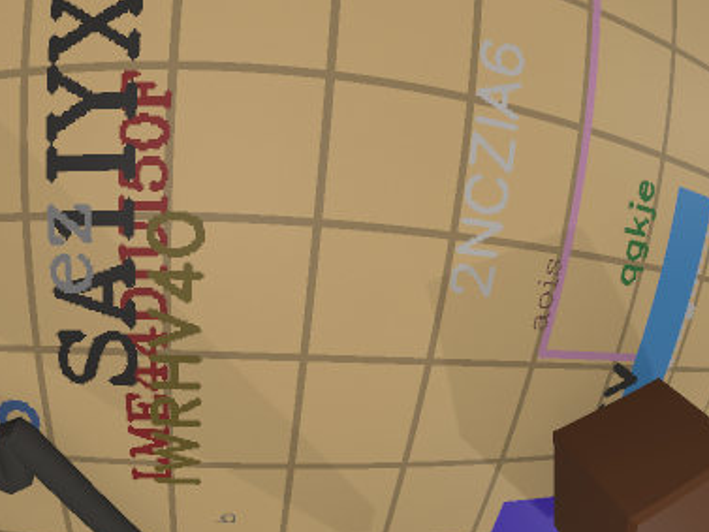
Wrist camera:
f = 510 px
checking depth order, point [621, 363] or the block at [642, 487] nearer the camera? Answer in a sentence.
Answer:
Between point [621, 363] and the block at [642, 487], the one that comes first in depth is the block at [642, 487].
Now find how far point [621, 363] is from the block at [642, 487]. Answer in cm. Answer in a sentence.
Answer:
A straight line from the block at [642, 487] to point [621, 363] would be 2.9 cm long.
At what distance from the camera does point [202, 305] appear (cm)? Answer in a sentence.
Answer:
Point [202, 305] is at a depth of 7.4 cm.
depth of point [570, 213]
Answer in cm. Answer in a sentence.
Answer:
The z-distance from the camera to point [570, 213] is 8.5 cm.
